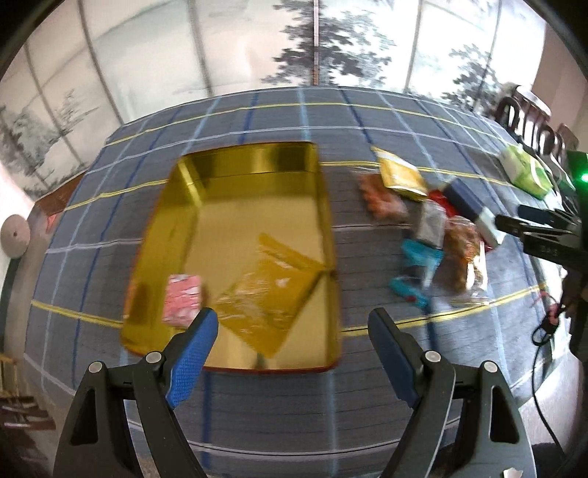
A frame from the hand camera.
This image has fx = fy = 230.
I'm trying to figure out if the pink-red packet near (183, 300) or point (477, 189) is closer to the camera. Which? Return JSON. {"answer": "pink-red packet near (183, 300)"}
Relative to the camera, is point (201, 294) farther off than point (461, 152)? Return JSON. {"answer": false}
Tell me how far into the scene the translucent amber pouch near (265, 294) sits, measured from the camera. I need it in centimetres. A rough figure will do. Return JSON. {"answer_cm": 18}
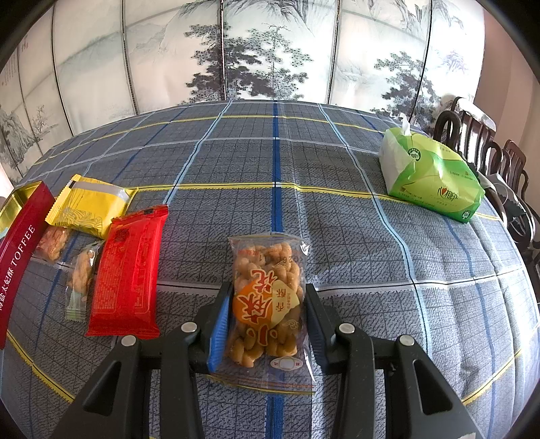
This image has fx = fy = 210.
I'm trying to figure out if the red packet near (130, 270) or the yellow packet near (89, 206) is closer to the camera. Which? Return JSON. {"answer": "red packet"}
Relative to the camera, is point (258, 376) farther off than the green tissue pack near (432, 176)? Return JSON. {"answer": false}
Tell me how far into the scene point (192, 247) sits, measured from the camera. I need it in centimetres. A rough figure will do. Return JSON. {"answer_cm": 15}
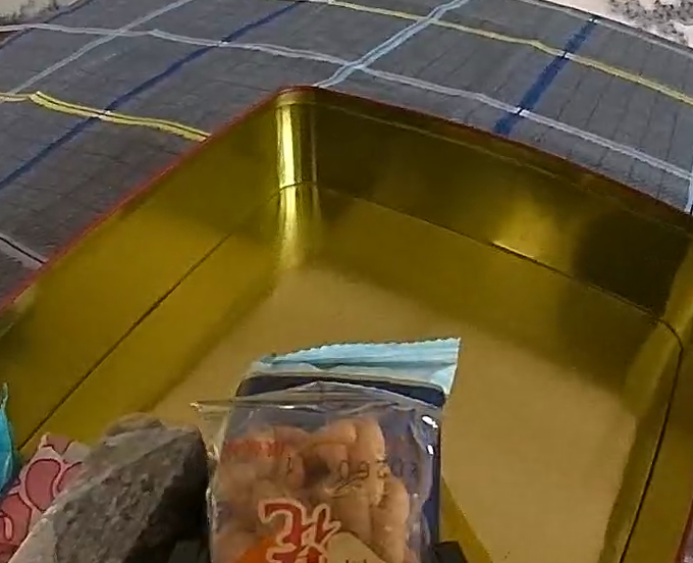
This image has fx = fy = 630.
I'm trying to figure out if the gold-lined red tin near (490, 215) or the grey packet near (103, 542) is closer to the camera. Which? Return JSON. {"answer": "grey packet"}
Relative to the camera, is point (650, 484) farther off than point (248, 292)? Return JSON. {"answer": false}
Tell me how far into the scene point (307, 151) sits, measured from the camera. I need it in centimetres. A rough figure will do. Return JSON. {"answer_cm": 25}
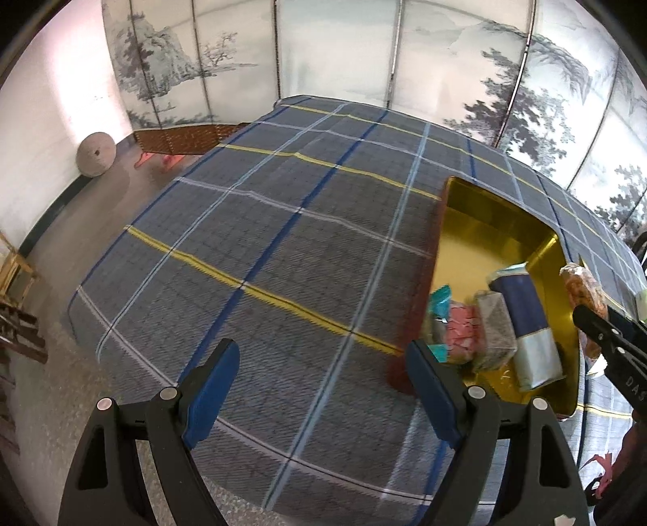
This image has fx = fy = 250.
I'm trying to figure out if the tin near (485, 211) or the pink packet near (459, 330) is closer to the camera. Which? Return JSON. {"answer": "pink packet"}
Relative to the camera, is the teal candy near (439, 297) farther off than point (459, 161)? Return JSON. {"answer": false}
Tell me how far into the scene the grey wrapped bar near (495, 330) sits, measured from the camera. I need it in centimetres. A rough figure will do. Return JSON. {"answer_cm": 15}
